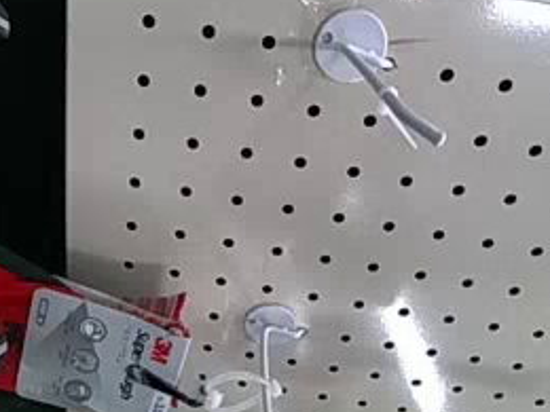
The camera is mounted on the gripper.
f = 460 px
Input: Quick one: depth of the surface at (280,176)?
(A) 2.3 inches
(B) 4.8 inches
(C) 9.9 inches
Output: C
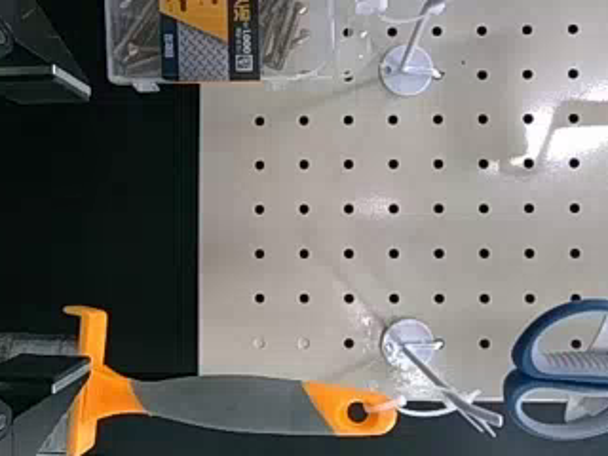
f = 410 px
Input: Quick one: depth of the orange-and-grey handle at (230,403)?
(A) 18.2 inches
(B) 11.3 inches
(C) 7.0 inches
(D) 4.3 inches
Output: C
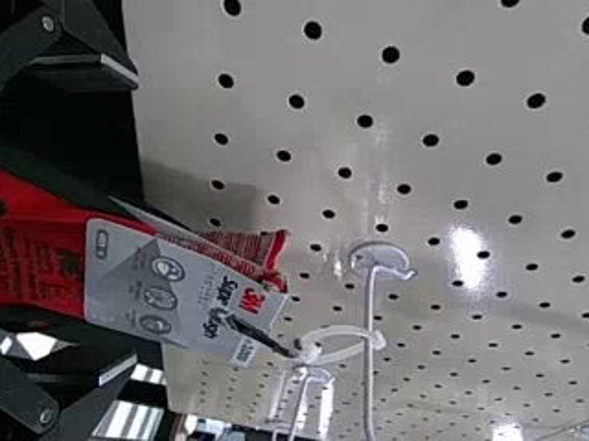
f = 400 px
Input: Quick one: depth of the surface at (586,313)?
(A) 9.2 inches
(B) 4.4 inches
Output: A
